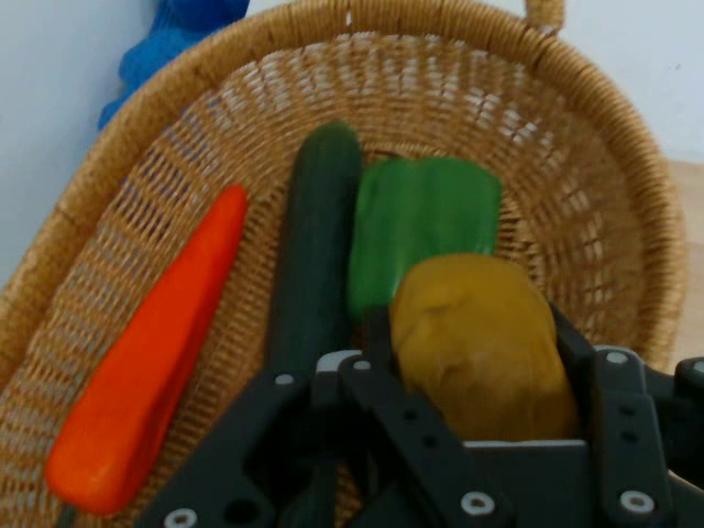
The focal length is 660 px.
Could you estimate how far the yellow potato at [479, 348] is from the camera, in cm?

Looks like 15.1 cm.

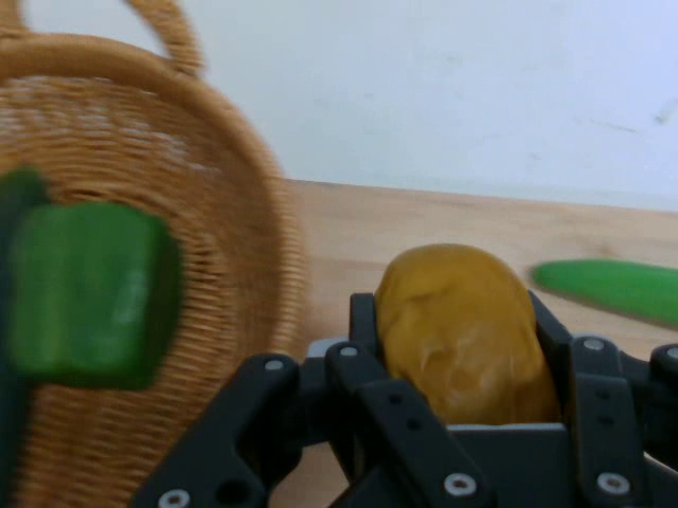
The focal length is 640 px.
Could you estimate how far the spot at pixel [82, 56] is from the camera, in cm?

Looks like 31.0 cm.

